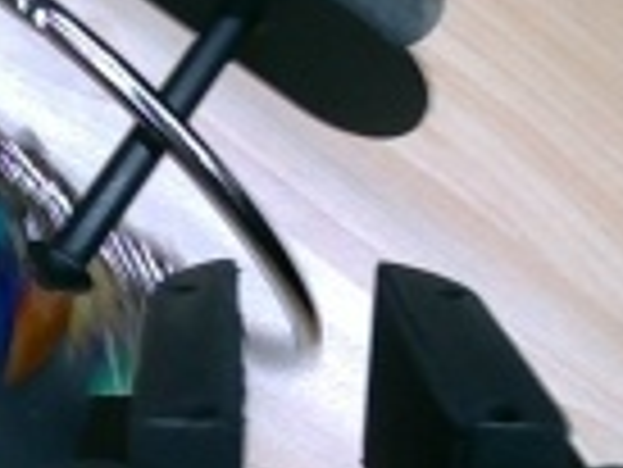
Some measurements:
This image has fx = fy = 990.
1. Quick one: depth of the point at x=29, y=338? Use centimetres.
Roughly 27.6 cm.
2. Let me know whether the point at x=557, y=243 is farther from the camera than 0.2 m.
Yes
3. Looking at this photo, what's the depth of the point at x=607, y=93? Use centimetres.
I'd estimate 36.8 cm.
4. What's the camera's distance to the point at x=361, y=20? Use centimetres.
Estimated at 11.1 cm.
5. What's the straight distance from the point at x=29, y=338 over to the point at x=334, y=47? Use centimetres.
I'd say 18.6 cm.
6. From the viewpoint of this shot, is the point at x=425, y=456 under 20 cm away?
Yes
